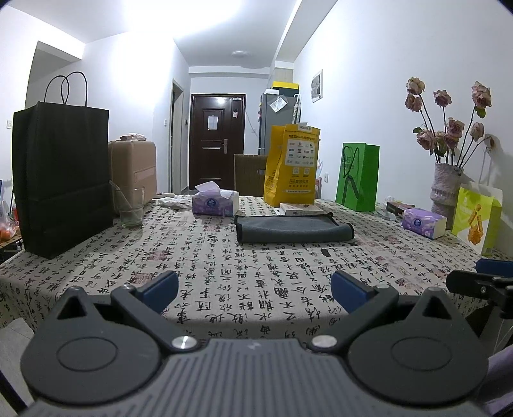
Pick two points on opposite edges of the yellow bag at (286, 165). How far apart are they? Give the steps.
Physical size ≈ 18.8 cm
Endpoints: (266, 164), (316, 168)
Apparent size = √((316 − 266)² + (168 − 164)²) = 50 px
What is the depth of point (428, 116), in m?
0.658
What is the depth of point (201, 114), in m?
4.653
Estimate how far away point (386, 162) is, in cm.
124.5
